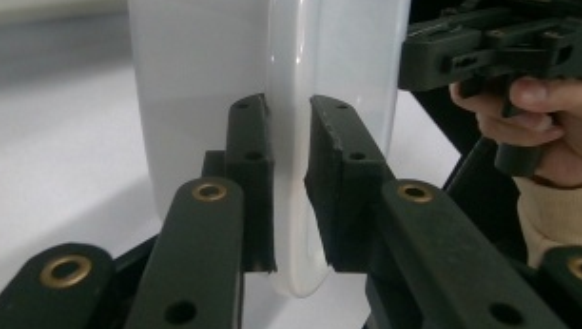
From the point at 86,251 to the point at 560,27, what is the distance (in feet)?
0.747

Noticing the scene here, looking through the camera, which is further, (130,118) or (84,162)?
(130,118)

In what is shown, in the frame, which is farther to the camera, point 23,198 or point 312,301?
point 312,301

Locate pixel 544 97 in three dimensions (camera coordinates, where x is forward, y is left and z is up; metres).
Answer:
(0.221, -0.131, 0.035)

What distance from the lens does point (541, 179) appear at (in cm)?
29.0

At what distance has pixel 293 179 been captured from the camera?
0.417ft

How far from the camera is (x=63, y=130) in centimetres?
22.8

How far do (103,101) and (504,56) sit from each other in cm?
22.8

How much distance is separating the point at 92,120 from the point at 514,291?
24.5cm

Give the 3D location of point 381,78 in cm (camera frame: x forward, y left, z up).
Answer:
(19.2, -4.1, 4.0)

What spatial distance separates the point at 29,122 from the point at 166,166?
103 millimetres

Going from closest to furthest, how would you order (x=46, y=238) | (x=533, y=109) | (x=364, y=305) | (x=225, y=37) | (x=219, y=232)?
(x=219, y=232) < (x=225, y=37) < (x=46, y=238) < (x=533, y=109) < (x=364, y=305)

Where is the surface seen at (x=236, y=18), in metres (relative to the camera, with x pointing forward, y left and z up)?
(0.128, 0.017, 0.047)

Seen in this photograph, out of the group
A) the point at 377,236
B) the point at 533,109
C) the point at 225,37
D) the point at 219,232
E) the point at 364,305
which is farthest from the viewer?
the point at 364,305

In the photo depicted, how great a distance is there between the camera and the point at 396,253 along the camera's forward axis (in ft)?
0.227

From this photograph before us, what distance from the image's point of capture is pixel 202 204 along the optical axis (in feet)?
0.233

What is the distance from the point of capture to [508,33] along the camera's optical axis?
0.202m

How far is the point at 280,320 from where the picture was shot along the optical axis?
0.871ft

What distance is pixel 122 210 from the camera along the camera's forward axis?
23.0 cm

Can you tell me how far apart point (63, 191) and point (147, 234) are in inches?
2.02

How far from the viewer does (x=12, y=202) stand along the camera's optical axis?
0.194 metres

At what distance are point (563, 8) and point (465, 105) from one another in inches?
2.79

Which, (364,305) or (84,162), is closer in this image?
(84,162)
